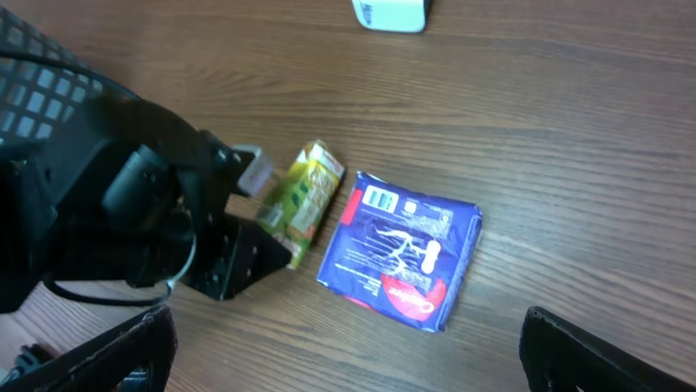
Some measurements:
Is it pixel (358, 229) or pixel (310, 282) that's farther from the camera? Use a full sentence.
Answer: Out of pixel (358, 229) and pixel (310, 282), the one further from the camera is pixel (310, 282).
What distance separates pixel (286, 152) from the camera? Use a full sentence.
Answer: From where the picture was taken, pixel (286, 152) is about 0.467 metres away.
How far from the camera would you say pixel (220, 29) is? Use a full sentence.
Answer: The camera is separated from pixel (220, 29) by 0.562 metres.
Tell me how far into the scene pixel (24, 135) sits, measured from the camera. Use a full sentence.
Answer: In camera coordinates, pixel (24, 135) has a depth of 0.471 metres.
